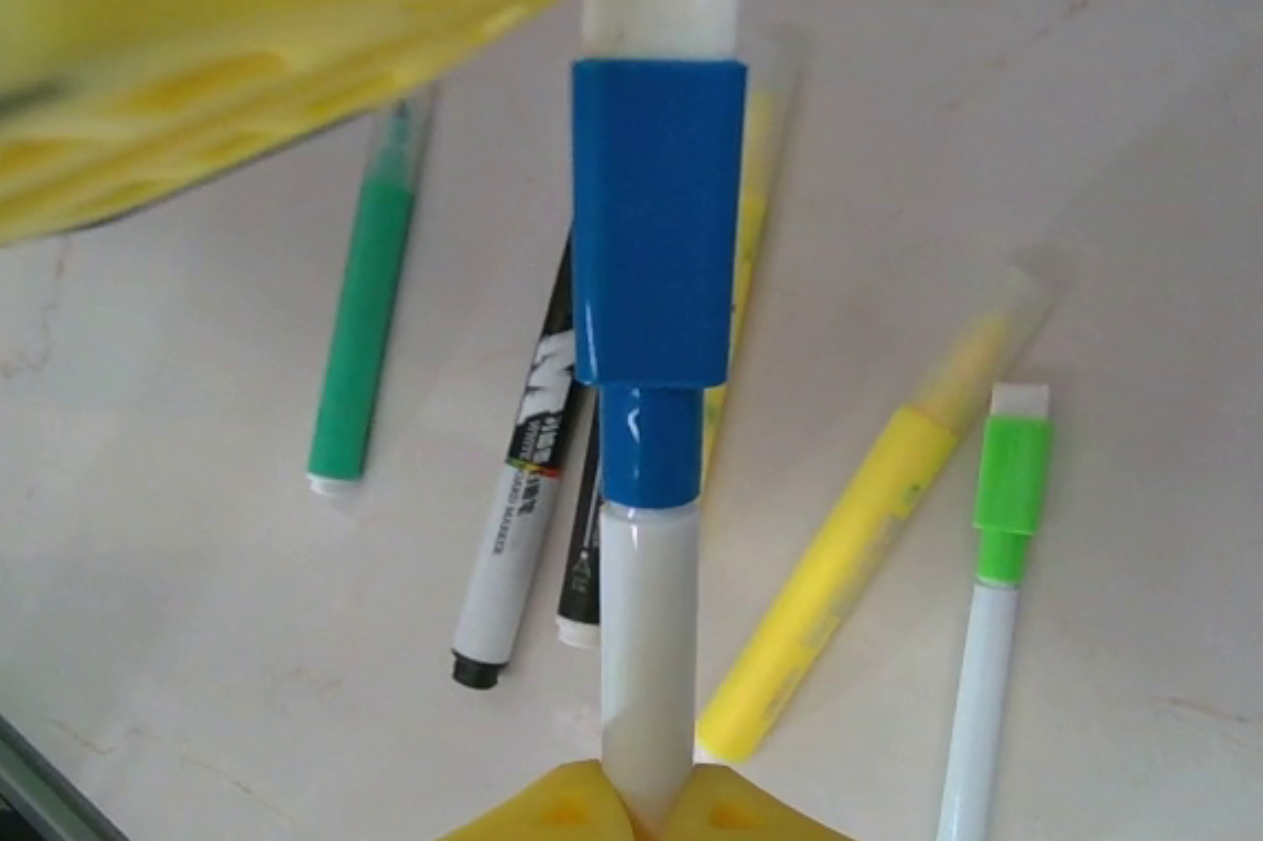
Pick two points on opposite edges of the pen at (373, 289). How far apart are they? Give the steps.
Actual span ≈ 1.7 cm
Edges: (341, 283), (396, 294)
Span in the image = √((396 − 341)² + (294 − 283)²) = 56 px
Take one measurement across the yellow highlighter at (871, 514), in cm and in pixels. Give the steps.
Actual span ≈ 1.5 cm
Edges: (842, 495), (898, 532)
Span in the image = √((898 − 842)² + (532 − 495)²) = 67 px
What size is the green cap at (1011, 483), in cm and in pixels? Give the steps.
Actual span ≈ 4.1 cm
Edges: (1001, 582), (1022, 388)
Span in the image = √((1022 − 1001)² + (582 − 388)²) = 195 px
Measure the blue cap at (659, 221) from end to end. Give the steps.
Actual span ≈ 3.5 cm
Edges: (659, 61), (659, 507)
Span in the image = 507 − 61 = 446 px
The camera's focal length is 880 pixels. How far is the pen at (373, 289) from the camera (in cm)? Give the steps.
Distance = focal length × actual span ÷ span in the image = 880 × 1.7 ÷ 56 = 26.7 cm
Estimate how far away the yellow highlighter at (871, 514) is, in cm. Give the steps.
Distance = focal length × actual span ÷ span in the image = 880 × 1.5 ÷ 67 = 19.7 cm
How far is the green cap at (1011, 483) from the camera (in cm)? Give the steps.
Distance = focal length × actual span ÷ span in the image = 880 × 4.1 ÷ 195 = 18.5 cm
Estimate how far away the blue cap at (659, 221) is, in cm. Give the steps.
Distance = focal length × actual span ÷ span in the image = 880 × 3.5 ÷ 446 = 6.9 cm
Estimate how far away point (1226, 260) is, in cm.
17.3
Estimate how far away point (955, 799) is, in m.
0.194
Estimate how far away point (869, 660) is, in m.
0.205
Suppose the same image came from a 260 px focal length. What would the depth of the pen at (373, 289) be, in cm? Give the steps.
Distance = focal length × actual span ÷ span in the image = 260 × 1.7 ÷ 56 = 7.9 cm
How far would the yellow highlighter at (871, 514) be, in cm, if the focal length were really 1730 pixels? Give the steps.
Distance = focal length × actual span ÷ span in the image = 1730 × 1.5 ÷ 67 = 38.7 cm
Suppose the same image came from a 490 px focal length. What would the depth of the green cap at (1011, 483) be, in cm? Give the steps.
Distance = focal length × actual span ÷ span in the image = 490 × 4.1 ÷ 195 = 10.3 cm
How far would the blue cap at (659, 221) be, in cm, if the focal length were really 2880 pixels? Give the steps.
Distance = focal length × actual span ÷ span in the image = 2880 × 3.5 ÷ 446 = 22.6 cm
